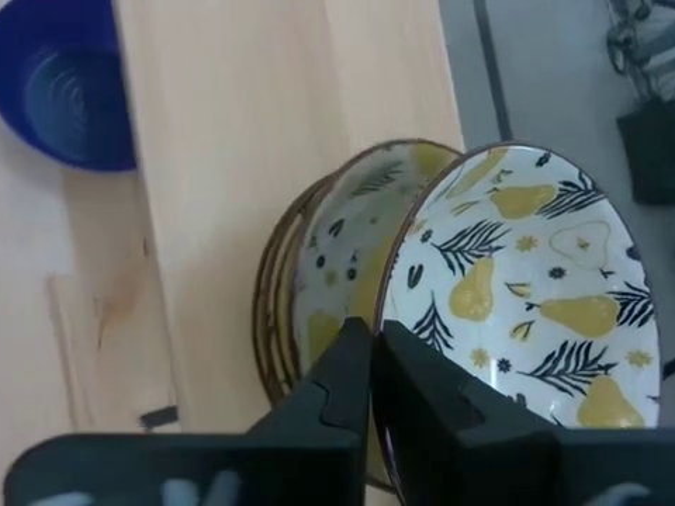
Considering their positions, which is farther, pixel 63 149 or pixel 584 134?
pixel 584 134

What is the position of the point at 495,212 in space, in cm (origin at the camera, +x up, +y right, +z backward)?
(1.3, 5.3, -15.5)

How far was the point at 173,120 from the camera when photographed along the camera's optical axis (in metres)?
0.193

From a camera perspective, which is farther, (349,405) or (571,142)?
(571,142)

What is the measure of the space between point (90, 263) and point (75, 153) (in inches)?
2.90

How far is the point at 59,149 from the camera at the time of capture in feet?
0.968

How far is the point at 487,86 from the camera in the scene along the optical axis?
172.2 centimetres

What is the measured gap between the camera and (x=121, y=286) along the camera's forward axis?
0.309m

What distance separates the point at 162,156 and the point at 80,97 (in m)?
0.170

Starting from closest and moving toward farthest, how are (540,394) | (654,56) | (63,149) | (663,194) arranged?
(540,394) < (63,149) < (663,194) < (654,56)

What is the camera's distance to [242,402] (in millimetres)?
190

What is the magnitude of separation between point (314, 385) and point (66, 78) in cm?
32.3

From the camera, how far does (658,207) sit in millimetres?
2200

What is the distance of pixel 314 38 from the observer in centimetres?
23.4

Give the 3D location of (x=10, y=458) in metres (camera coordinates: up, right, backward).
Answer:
(-0.122, -0.193, -0.264)

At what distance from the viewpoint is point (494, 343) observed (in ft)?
0.540

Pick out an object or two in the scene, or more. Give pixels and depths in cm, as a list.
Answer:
- tilted cream patterned bowl (539,304): 16.5 cm
